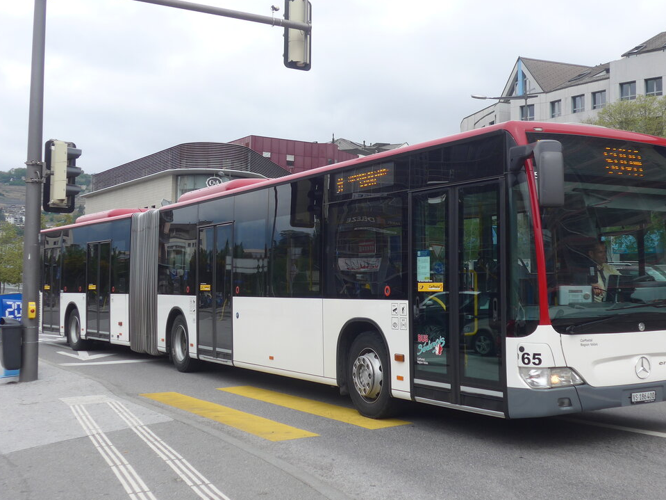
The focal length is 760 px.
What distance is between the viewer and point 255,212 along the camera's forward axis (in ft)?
37.9

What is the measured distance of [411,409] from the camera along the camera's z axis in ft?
30.4

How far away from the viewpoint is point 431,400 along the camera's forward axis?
302 inches

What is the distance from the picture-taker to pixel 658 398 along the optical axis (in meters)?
7.03

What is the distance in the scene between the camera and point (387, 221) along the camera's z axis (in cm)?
843

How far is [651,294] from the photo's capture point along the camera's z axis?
711 cm

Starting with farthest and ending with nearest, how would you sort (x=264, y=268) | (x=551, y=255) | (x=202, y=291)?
(x=202, y=291) → (x=264, y=268) → (x=551, y=255)

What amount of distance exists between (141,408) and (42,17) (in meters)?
6.66

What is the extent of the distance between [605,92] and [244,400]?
195ft

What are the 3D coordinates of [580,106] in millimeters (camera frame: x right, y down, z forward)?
(21576, -12506, 65200)

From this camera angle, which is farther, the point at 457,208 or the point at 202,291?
the point at 202,291

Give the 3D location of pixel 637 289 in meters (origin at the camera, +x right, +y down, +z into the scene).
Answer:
(2.86, 0.37, 7.05)

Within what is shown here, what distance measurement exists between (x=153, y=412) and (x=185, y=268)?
4.86 m

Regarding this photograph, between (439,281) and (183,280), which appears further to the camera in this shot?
(183,280)

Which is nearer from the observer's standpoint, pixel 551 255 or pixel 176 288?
pixel 551 255

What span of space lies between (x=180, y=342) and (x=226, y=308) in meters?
2.18

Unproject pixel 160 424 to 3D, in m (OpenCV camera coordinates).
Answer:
(-1.90, 1.92, 8.55)

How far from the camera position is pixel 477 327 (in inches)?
280

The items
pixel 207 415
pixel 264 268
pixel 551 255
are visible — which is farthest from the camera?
pixel 264 268

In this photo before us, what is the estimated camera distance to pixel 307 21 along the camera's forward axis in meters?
11.4

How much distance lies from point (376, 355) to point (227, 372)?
20.6 ft

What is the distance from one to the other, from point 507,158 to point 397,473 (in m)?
2.91

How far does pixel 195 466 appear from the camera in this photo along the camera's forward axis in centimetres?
657
